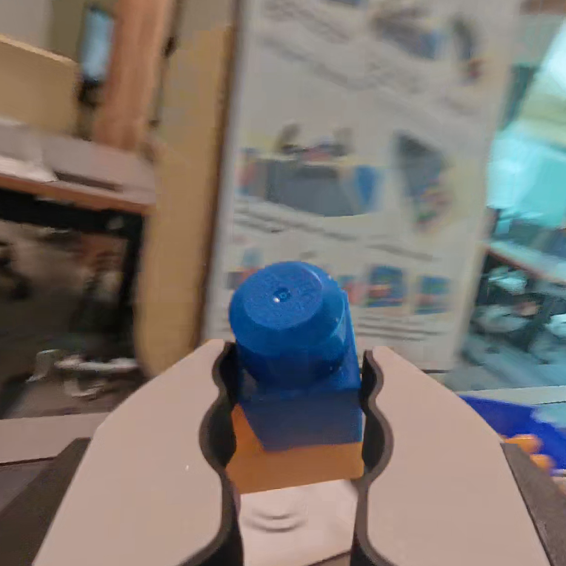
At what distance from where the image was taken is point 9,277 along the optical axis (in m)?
2.123

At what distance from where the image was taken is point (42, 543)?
66 mm

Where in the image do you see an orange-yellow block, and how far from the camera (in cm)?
(286,465), 15.6 cm

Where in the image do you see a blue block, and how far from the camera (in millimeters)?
(296, 352), 108 millimeters

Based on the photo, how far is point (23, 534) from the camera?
67 mm

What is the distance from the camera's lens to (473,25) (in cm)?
46.2

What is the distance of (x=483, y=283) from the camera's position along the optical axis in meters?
3.544

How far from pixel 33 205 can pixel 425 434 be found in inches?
64.34

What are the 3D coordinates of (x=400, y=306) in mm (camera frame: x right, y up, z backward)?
(107, -27, -441)

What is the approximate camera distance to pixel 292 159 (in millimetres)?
362

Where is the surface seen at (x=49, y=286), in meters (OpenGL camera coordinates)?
(-1.081, -0.058, -2.377)

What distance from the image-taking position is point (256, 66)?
0.340 m

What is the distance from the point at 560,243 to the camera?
4641 mm

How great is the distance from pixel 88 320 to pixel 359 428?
2.232 meters
